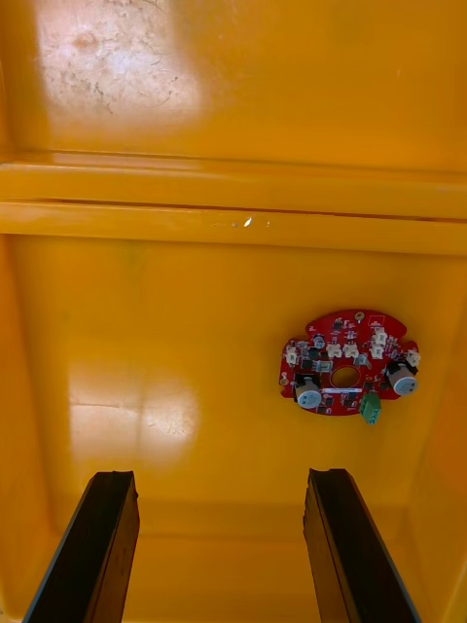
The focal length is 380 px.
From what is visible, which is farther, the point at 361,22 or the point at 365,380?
the point at 365,380

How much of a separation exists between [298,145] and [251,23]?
66 mm

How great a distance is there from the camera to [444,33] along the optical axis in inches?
7.93

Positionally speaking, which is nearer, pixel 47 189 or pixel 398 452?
pixel 47 189

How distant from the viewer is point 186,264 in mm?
244

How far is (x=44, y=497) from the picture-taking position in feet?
1.01

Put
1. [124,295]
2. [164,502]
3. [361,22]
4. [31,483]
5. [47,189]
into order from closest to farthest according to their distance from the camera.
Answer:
[47,189]
[361,22]
[124,295]
[31,483]
[164,502]

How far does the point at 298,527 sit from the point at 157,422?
16.0cm

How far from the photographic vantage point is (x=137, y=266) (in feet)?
0.80

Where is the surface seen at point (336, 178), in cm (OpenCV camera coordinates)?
(4.9, -5.4, 16.7)

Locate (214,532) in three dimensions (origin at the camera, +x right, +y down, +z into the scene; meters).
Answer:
(-0.008, 0.201, 0.331)

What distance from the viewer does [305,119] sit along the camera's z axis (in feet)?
0.71

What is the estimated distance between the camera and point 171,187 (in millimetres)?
168

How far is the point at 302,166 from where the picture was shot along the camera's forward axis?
0.22 m

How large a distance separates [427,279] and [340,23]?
158 millimetres

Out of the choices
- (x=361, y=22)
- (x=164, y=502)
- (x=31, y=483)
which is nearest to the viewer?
(x=361, y=22)

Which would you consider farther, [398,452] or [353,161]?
[398,452]

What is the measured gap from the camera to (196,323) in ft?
0.85

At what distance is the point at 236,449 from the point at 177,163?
213 millimetres

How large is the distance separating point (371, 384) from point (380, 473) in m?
0.09

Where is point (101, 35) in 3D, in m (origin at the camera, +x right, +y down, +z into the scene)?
(-0.065, -0.142, 0.202)

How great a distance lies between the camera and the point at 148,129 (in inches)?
8.56

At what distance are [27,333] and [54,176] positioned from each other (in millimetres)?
138
